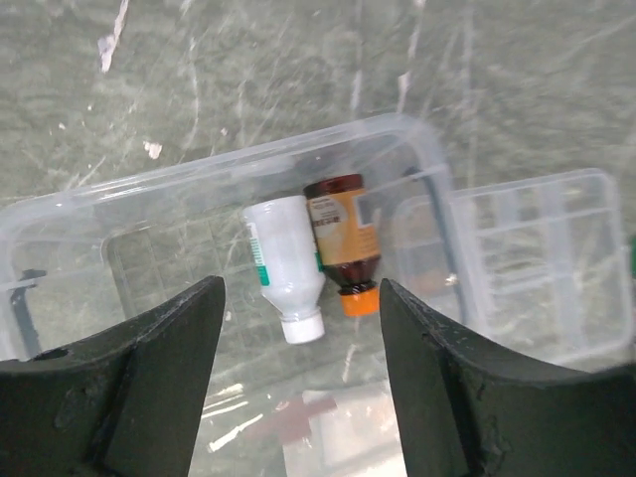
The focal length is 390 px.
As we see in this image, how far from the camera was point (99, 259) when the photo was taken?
0.28 m

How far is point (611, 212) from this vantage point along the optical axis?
361 millimetres

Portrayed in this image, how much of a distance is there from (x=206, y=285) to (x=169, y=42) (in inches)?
9.42

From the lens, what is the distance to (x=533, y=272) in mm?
344

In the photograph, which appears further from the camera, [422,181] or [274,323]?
[274,323]

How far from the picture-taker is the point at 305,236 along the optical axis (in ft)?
0.87

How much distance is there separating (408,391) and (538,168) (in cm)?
32.0

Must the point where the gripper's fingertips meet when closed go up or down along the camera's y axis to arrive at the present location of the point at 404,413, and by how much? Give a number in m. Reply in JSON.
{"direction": "down", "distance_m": 0.028}

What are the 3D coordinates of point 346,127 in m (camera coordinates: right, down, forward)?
(0.014, -0.054, 0.186)

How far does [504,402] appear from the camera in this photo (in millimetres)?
50

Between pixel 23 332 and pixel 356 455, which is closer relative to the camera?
pixel 23 332

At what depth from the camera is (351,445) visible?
12.25 inches

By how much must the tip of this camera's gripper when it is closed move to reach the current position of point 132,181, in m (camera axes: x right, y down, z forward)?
(-0.081, -0.045, 0.019)

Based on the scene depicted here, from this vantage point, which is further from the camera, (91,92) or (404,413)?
(91,92)

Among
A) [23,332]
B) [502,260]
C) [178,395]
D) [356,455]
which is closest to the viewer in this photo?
[178,395]

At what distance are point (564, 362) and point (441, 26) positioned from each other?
0.32m

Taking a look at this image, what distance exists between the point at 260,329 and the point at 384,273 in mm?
108

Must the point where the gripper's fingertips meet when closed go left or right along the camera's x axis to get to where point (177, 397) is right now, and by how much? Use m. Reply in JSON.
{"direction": "left", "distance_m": 0.037}

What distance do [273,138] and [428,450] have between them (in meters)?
0.26

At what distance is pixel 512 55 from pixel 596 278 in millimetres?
219

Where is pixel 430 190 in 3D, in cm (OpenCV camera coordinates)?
(6.0, -2.7, 20.3)

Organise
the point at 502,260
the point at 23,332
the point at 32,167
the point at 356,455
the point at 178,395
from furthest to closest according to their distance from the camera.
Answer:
the point at 502,260 > the point at 356,455 > the point at 32,167 > the point at 23,332 > the point at 178,395

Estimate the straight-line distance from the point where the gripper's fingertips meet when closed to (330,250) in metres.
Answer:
0.12

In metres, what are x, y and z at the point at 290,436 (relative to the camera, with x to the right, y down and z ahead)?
(-0.021, 0.153, 0.302)

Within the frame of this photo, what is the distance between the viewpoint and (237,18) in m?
0.30

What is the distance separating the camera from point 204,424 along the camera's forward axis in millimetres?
290

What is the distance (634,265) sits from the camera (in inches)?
14.36
